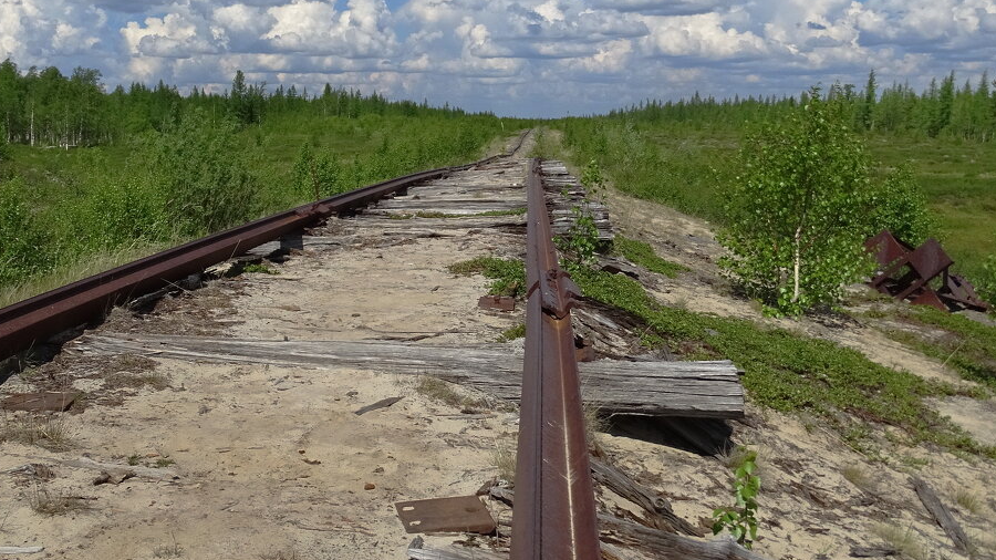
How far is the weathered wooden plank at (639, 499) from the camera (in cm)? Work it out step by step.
Endpoints: (589, 460), (701, 535)
True size ≈ 41.1 cm
Apparent size = √((701 − 589)² + (535 − 460)²) = 135 px
Focal length ≈ 880 px
Depth = focal length × true size / apparent size = 880 × 41.1 / 135 = 267.9 cm
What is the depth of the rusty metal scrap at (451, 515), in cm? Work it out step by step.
Endpoints: (397, 515), (491, 515)
True size ≈ 24.8 cm
Apparent size = 491 − 397 = 94 px
Depth = focal length × true size / apparent size = 880 × 24.8 / 94 = 232.2 cm
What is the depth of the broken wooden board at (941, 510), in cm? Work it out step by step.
Endpoints: (911, 476), (971, 553)
True size ≈ 42.2 cm
Apparent size = √((971 − 911)² + (553 − 476)²) = 98 px
Depth = focal length × true size / apparent size = 880 × 42.2 / 98 = 378.9 cm
